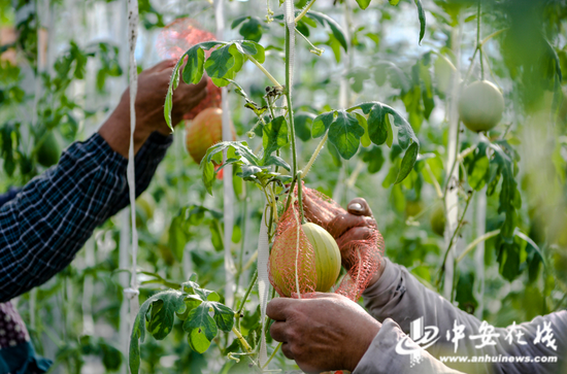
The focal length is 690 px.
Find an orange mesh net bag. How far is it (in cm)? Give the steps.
Position in the image: (307, 258)
Edge pixels: (275, 238), (378, 266)
Size in the image = sqrt((378 - 275)^2 + (266 - 238)^2) = 107 px
Actual size ≈ 15.5 cm
Distance from the camera = focal length * actual size / size in the image = 690 * 15.5 / 107 = 100.0 cm
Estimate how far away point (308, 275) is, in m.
0.985
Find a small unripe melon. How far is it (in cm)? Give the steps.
Position in the image: (321, 260)
Edge pixels: (272, 274), (337, 247)
Size in the image = sqrt((337 - 272)^2 + (274 - 247)^2) = 70 px
Actual size ≈ 10.0 cm
Distance from the camera = focal length * actual size / size in the image = 690 * 10.0 / 70 = 98.6 cm
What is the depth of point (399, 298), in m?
1.311
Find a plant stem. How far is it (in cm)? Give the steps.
Position in the image: (292, 115)
Edge pixels: (286, 25), (302, 216)
Size in the image = sqrt((302 - 286)^2 + (216 - 25)^2) = 192 px
Actual size ≈ 27.0 cm
Distance from the camera = focal length * actual size / size in the image = 690 * 27.0 / 192 = 97.0 cm
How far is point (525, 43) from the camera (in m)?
0.551
